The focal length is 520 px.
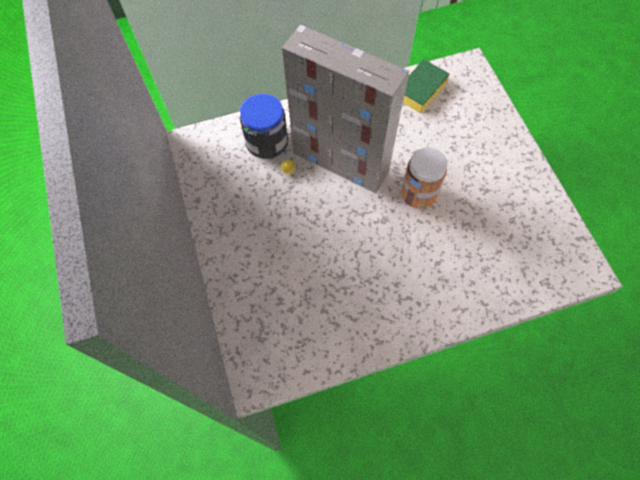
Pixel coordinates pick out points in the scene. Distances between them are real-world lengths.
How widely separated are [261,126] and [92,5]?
1.199 ft

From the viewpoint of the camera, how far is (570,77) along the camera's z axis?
2.274m

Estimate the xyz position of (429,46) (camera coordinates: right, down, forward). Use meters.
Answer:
(0.493, -0.870, 2.357)

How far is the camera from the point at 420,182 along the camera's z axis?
92.7cm

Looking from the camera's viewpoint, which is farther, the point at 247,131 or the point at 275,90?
the point at 275,90

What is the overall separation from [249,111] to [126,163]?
0.444 meters

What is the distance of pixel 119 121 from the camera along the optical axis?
613 mm

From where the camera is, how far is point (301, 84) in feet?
2.816

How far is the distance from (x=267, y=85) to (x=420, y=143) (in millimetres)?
629

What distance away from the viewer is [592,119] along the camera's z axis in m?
2.181

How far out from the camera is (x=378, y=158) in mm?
920

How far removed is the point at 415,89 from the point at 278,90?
58.3 cm

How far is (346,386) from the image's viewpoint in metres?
1.746

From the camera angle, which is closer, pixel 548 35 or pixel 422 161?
pixel 422 161

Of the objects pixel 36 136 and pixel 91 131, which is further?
pixel 36 136

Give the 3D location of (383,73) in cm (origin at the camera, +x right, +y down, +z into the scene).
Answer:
(9.5, -24.9, 78.3)

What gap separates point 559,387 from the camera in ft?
5.698
